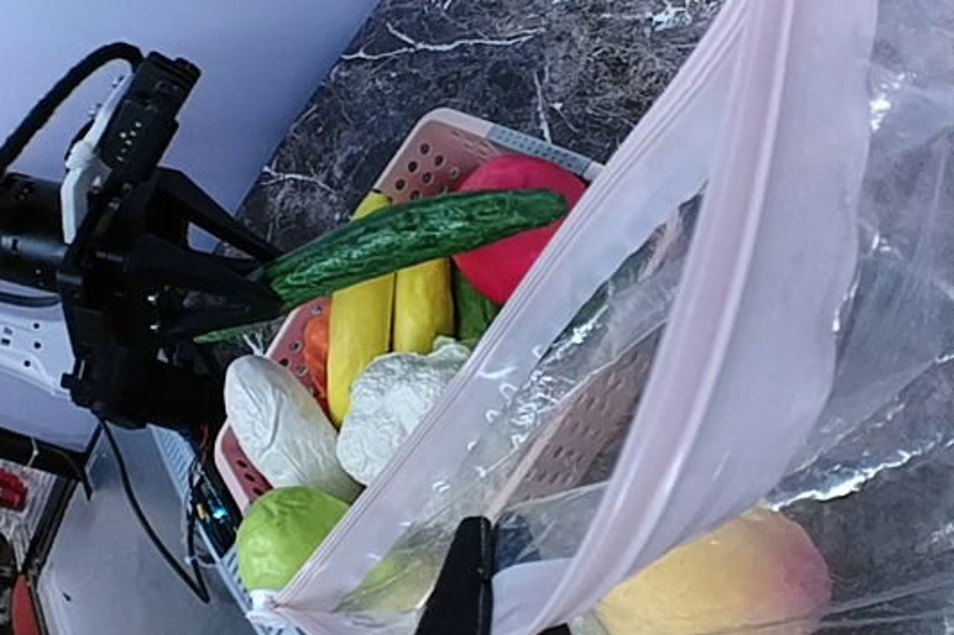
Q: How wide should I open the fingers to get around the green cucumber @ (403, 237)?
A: I'd estimate 2.6 cm.
